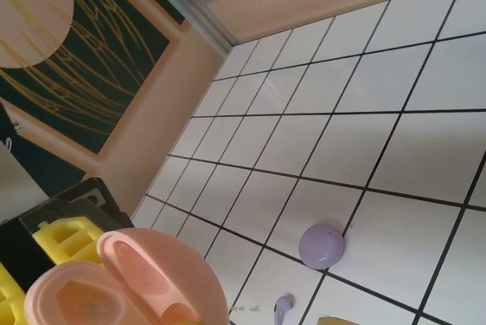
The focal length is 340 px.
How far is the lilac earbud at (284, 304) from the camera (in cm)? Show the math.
Actual size ≈ 3.4 cm
Endpoints: (274, 321), (291, 294)
Size in the image = √((291 - 274)² + (321 - 294)²) = 32 px
Distance = focal length × actual size / size in the image = 340 × 3.4 / 32 = 36.1 cm
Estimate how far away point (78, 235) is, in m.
0.132
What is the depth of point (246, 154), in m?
0.551
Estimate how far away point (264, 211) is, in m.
0.462
